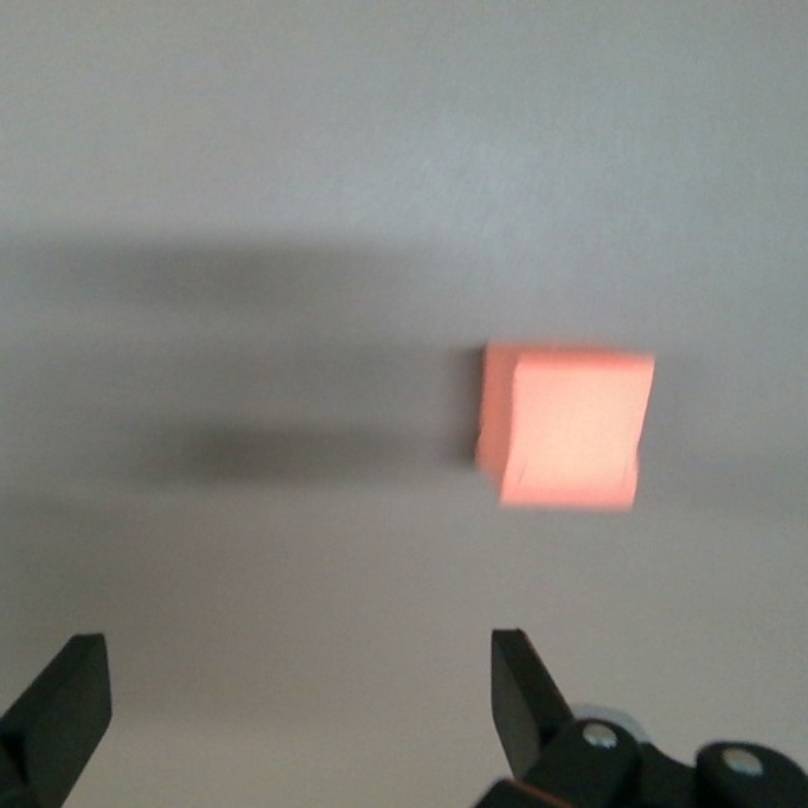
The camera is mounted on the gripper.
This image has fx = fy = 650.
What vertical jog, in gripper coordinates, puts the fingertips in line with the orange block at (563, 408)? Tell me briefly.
It's 0.045 m up in the gripper's frame.
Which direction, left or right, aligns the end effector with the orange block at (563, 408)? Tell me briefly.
The orange block at (563, 408) lies to the gripper's right.
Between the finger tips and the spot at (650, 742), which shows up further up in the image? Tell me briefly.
The finger tips are further up in the image.
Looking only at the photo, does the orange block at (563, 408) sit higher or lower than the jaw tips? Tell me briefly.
In the photo, the orange block at (563, 408) appears higher than the jaw tips.
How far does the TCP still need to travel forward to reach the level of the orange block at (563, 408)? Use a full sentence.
Along the tool axis, the orange block at (563, 408) sits beyond the tool tip by 0.120 m.
